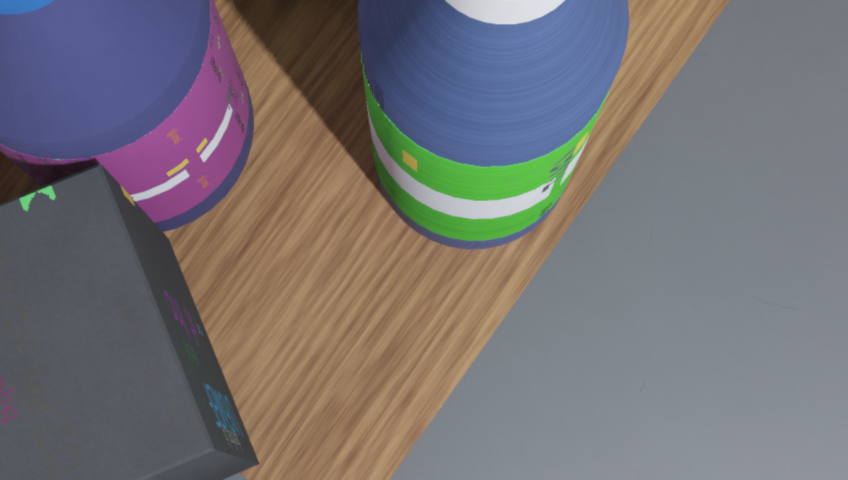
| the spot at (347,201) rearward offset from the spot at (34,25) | 5.3 inches |
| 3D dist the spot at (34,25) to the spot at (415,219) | 5.6 inches |
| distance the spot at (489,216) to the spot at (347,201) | 2.5 inches |
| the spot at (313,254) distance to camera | 17.3 inches |
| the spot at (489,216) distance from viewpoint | 15.3 inches |
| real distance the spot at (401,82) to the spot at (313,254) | 5.3 inches |
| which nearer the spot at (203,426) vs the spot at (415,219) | The spot at (203,426) |
